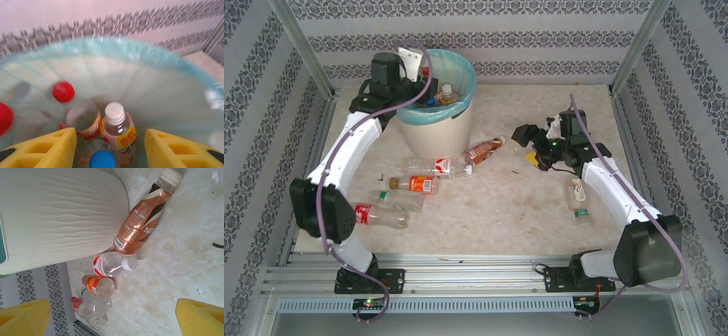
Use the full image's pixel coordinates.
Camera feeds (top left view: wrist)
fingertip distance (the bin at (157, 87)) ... 0.130 m
